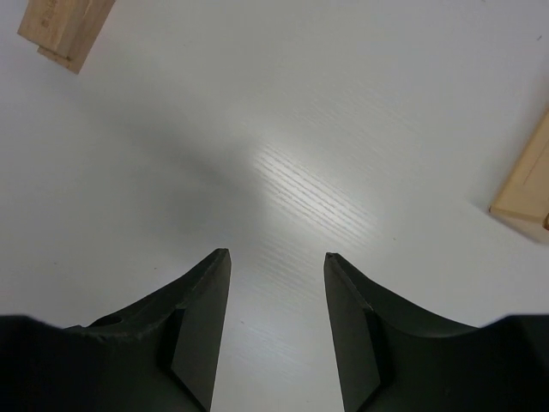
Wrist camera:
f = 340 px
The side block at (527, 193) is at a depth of 31.0 centimetres.
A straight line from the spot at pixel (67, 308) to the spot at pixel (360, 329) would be 28.6 centimetres long.
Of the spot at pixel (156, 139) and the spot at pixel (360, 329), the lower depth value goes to the spot at pixel (360, 329).
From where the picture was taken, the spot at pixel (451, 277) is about 32.1 centimetres away.
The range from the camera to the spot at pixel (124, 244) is 27.9 centimetres.
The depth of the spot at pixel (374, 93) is 28.7 centimetres.
